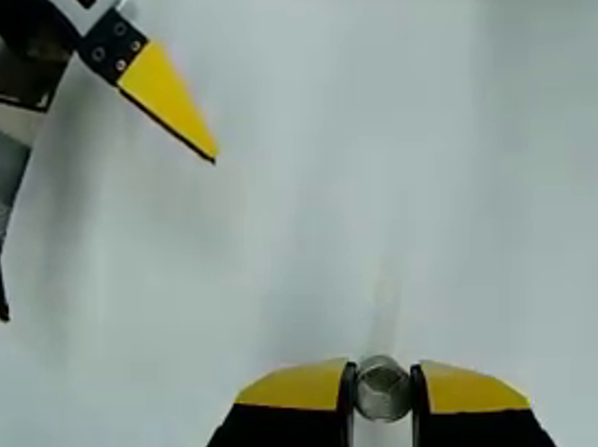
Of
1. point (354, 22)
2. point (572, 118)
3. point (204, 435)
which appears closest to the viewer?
point (204, 435)

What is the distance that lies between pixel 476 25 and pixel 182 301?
0.792ft

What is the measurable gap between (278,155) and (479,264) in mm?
120

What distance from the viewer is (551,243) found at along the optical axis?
21.6cm

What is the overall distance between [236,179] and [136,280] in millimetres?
77

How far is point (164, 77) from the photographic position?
0.157 m

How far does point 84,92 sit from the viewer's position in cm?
27.8

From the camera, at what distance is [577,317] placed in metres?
0.203

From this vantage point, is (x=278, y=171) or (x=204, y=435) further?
(x=278, y=171)

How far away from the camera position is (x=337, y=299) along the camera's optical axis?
222 millimetres

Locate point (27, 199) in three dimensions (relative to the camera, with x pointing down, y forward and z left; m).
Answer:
(-0.009, 0.259, 0.175)

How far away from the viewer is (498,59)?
0.250 metres

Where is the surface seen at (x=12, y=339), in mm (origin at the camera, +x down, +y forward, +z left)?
(74, 235, 175)

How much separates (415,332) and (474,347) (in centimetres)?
3.0

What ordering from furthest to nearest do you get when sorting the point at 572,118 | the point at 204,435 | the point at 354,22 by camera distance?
the point at 354,22
the point at 572,118
the point at 204,435

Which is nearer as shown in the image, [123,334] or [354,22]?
[123,334]

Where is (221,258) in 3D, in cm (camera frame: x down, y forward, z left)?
(1.8, 23.5, 4.0)

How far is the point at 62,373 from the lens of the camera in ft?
0.742

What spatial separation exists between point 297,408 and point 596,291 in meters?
0.193

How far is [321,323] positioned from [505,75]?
17.9cm

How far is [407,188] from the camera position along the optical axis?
0.234 meters

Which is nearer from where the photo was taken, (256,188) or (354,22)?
(256,188)

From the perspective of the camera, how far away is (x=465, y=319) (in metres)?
0.212
